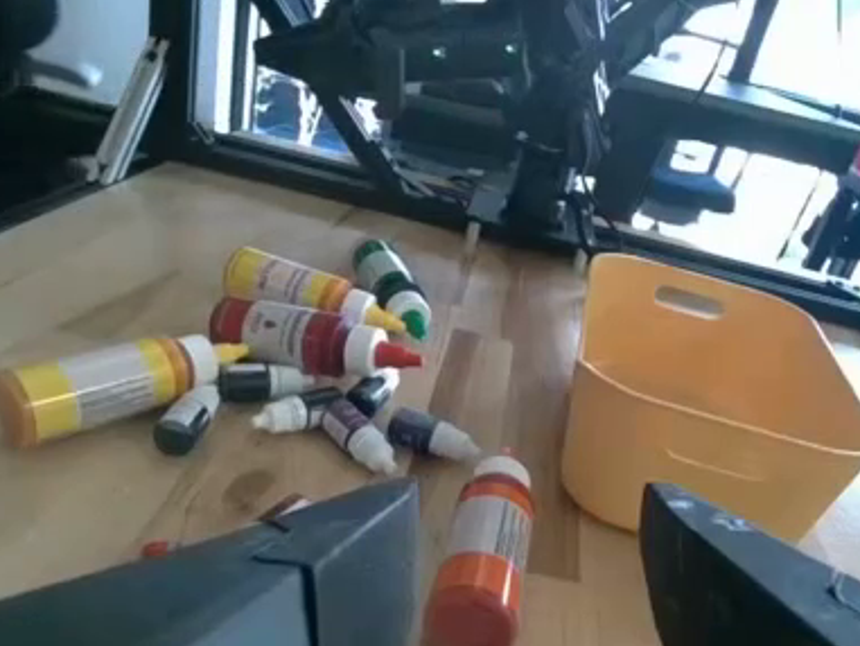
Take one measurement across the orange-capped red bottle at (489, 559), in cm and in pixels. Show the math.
Actual span ≈ 3.0 cm
Endpoints: (447, 553), (525, 564)
Span in the image = sqrt((525 - 447)^2 + (564 - 553)^2) = 79 px
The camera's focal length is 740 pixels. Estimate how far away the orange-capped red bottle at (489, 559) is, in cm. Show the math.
Distance from the camera = focal length * actual span / span in the image = 740 * 3.0 / 79 = 28.1 cm
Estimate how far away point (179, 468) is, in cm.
33.1
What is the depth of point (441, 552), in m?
0.321
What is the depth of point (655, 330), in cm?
48.9
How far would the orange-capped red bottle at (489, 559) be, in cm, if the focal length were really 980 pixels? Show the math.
Distance from the camera = focal length * actual span / span in the image = 980 * 3.0 / 79 = 37.2 cm
